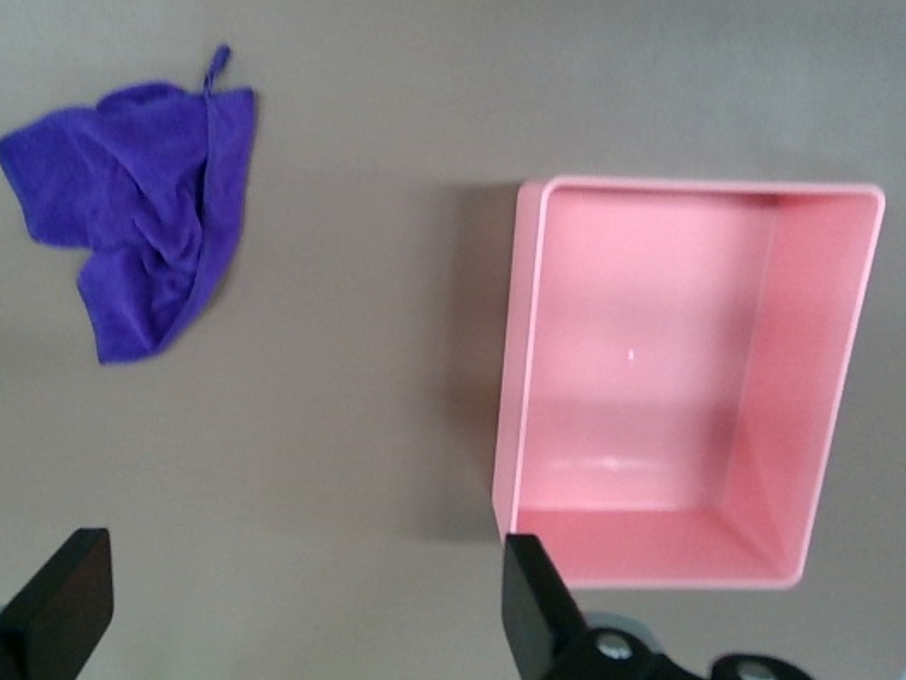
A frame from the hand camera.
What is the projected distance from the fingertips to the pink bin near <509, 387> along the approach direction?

38.9 centimeters

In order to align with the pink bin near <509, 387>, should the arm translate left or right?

right

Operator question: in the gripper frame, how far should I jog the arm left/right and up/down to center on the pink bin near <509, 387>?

right 14.1 centimeters and down 5.6 centimeters

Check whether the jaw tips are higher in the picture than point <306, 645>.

yes

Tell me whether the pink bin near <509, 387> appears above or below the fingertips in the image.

above

